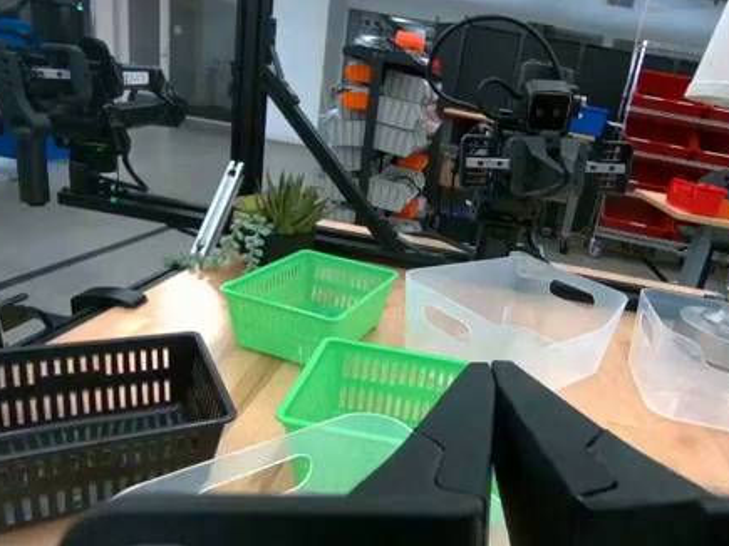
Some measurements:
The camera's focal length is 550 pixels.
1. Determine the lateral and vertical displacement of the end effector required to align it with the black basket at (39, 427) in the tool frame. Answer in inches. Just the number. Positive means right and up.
(-10.1, -5.6)
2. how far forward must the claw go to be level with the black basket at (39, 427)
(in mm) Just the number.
187
